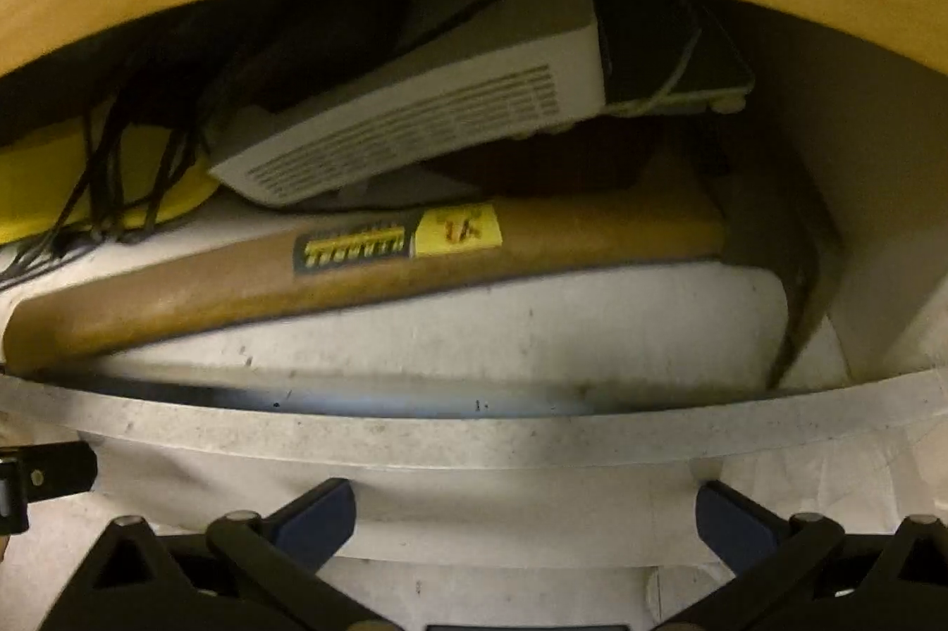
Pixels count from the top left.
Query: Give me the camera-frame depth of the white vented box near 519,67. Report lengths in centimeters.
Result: roughly 13.2 centimeters
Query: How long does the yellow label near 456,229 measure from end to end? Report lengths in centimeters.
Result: roughly 2.5 centimeters
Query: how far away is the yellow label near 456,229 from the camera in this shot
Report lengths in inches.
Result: roughly 6.0 inches
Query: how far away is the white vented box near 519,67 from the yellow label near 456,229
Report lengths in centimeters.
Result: roughly 5.2 centimeters
